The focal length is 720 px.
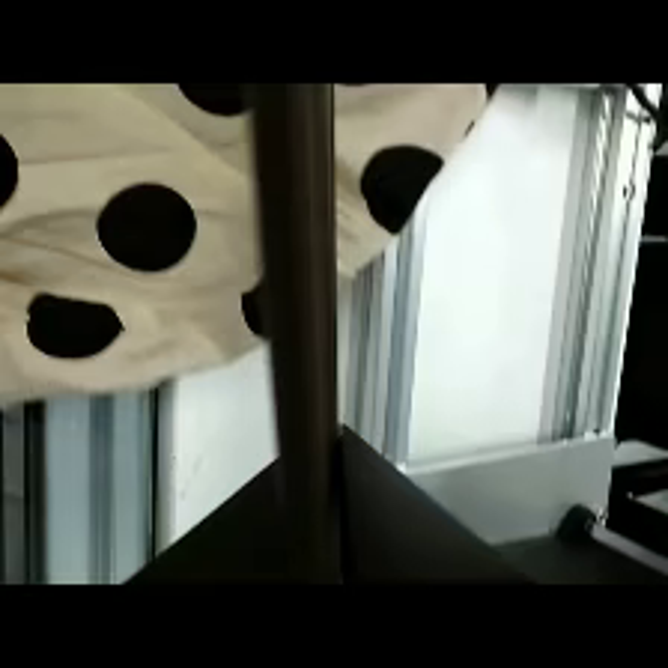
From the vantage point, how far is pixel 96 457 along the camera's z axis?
0.806 ft

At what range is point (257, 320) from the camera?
0.265m

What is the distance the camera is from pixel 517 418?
35.3 centimetres

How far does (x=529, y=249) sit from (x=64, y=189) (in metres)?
0.210

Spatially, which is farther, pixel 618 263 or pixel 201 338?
pixel 618 263

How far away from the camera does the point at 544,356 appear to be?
0.354m

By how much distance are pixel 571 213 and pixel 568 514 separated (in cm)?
15.6

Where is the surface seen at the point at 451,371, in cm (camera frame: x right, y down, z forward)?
(6.3, 1.2, 32.4)

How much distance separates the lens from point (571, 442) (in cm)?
36.7

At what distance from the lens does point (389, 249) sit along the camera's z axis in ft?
0.955

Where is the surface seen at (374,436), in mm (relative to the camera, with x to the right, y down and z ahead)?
(27, 39, 306)

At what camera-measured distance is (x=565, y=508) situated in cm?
37.5

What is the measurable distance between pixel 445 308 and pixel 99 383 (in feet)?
0.503

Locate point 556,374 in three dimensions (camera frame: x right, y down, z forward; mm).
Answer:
(123, 15, 361)

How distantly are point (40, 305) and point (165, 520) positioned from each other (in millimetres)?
91

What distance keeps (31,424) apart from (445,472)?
18.2cm

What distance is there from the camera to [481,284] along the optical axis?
1.061 feet

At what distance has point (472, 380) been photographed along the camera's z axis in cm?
33.2

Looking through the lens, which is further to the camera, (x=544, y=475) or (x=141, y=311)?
(x=544, y=475)

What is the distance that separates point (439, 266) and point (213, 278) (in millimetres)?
105
